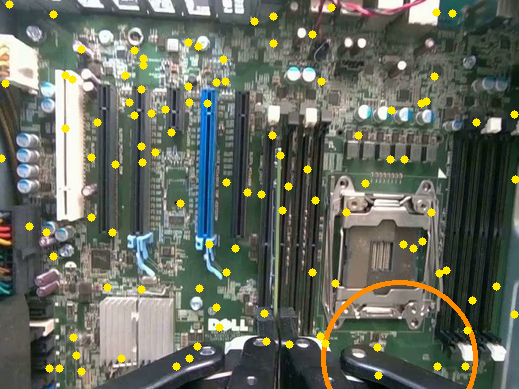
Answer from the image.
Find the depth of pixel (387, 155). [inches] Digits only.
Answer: 8.0
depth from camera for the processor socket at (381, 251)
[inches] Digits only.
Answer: 8.4
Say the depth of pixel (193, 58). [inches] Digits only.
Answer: 7.8
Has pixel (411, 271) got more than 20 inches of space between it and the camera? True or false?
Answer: False
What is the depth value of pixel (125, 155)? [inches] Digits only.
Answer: 7.9
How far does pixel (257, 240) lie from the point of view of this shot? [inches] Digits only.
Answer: 8.3
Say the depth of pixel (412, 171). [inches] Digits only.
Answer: 8.3
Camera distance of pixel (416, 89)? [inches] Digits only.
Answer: 8.1
